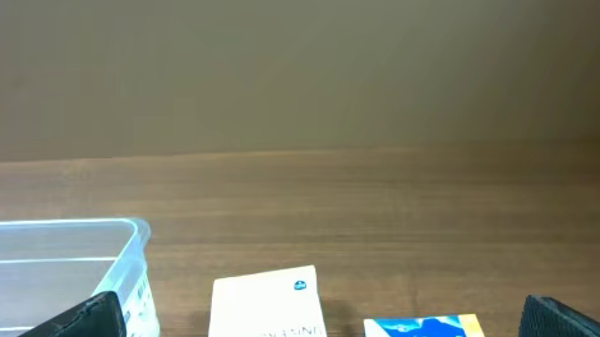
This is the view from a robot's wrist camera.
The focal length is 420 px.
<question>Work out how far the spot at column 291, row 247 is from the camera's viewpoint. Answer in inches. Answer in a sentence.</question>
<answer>The range from the camera to the spot at column 291, row 247 is 16.8 inches.</answer>
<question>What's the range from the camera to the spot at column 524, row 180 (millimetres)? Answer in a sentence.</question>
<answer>The estimated depth of the spot at column 524, row 180 from the camera is 511 millimetres.</answer>
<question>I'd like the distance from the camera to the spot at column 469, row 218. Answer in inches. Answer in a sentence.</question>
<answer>The depth of the spot at column 469, row 218 is 17.6 inches.</answer>
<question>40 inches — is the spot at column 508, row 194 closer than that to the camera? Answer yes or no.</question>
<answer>yes</answer>
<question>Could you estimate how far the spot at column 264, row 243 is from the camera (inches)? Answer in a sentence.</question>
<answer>In camera coordinates, the spot at column 264, row 243 has a depth of 17.2 inches.</answer>
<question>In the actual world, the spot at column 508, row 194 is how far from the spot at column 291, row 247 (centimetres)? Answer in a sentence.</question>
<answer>The distance from the spot at column 508, row 194 to the spot at column 291, row 247 is 27.1 centimetres.</answer>
